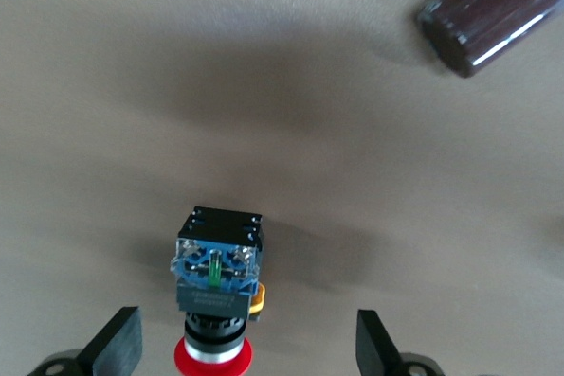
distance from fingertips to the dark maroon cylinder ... 15cm
